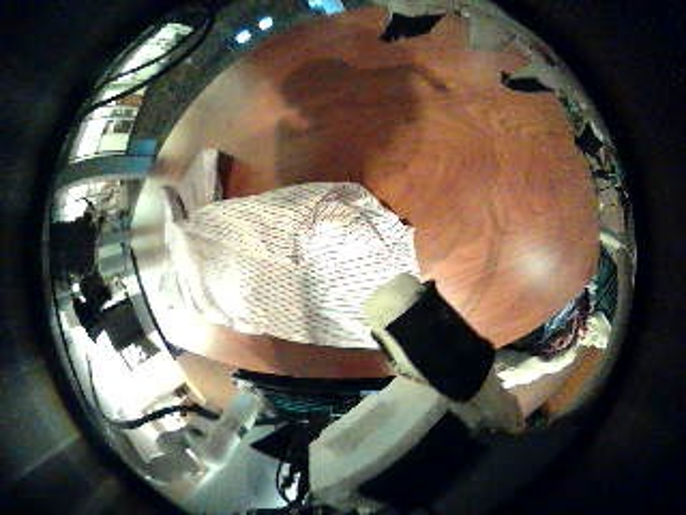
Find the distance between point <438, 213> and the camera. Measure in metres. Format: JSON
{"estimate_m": 0.137}
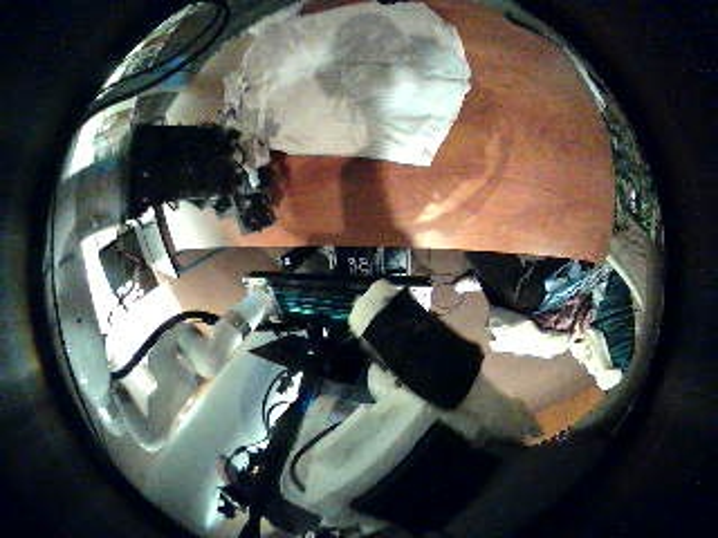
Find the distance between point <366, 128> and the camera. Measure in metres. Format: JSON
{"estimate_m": 0.190}
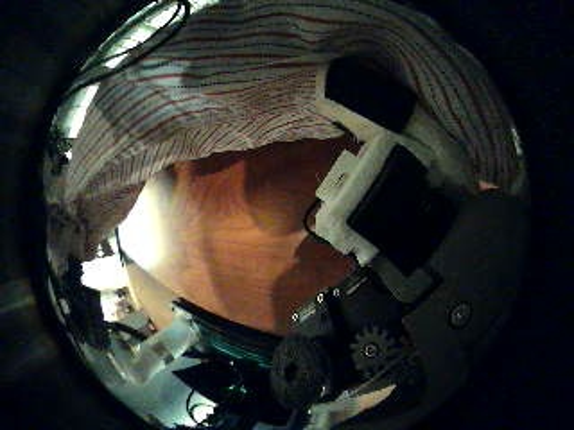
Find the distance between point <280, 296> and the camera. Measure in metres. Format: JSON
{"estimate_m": 0.138}
